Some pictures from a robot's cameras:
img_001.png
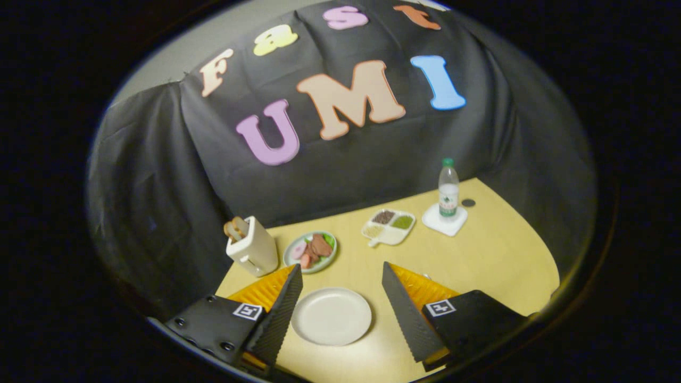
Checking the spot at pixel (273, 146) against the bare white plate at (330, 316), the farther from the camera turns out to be the spot at pixel (273, 146).
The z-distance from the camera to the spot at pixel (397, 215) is 0.616 meters.
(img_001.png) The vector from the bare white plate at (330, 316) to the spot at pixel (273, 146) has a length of 0.757 meters.
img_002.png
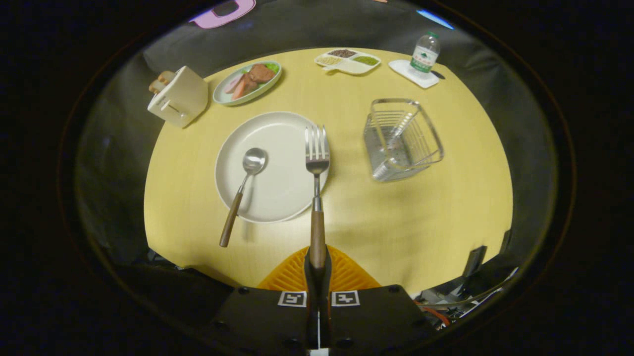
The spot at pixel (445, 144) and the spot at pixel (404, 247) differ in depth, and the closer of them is the spot at pixel (404, 247).
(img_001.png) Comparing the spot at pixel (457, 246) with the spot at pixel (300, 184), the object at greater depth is the spot at pixel (300, 184).
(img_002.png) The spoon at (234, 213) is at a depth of 0.219 meters.
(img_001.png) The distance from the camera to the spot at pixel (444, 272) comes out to 0.350 meters.
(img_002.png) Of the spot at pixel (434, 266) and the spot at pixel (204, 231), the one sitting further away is the spot at pixel (204, 231).
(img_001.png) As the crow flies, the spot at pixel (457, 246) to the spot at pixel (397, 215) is 0.263 meters.
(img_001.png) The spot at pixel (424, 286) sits 0.098 meters from the camera.
